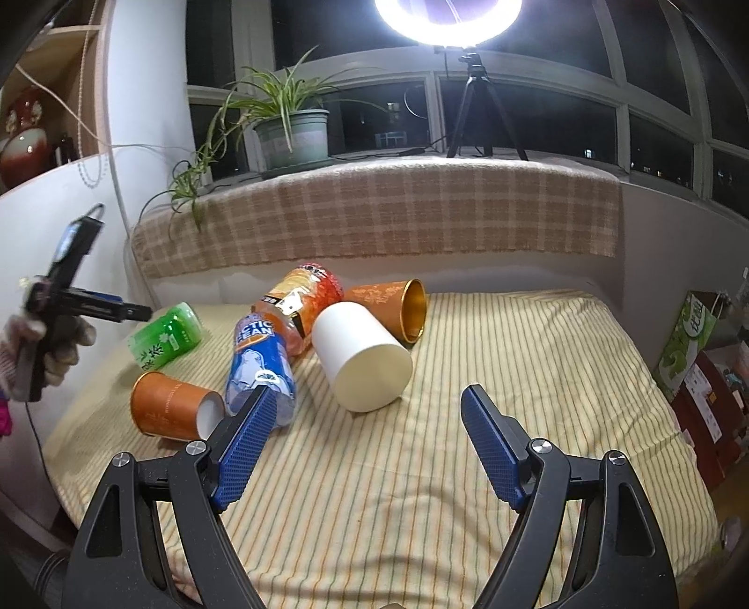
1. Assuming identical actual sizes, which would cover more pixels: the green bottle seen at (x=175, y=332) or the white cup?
The white cup
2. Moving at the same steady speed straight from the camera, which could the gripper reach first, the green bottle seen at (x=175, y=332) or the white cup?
The white cup
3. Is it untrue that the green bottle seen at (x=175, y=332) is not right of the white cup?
No
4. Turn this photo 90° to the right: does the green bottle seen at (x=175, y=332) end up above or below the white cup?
Above
